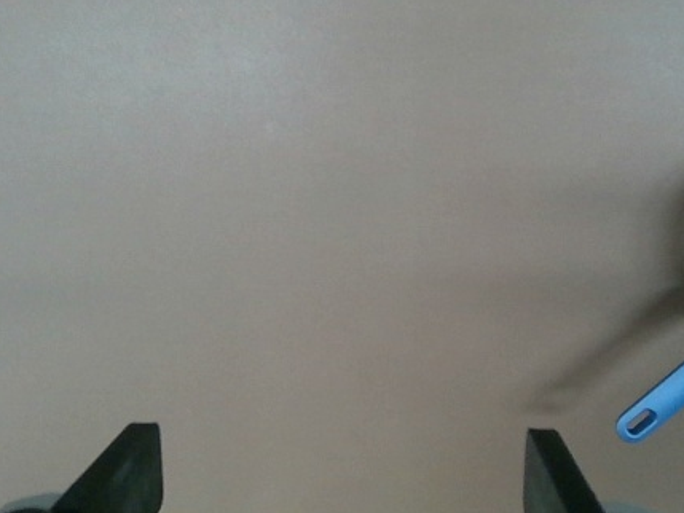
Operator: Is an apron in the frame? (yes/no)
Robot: no
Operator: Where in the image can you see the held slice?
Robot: I can't find the held slice in this picture.
Operator: Need depth of the spot at <482, 473> from the camera. In inches, please.
Robot: approximately 25.3 inches
Operator: Is the spot at <298, 231> at less than 40 inches from the camera? (yes/no)
Robot: yes
Operator: Find the table. Give the pixel, then the depth in inches.
Robot: <345, 481>, 26.0 inches
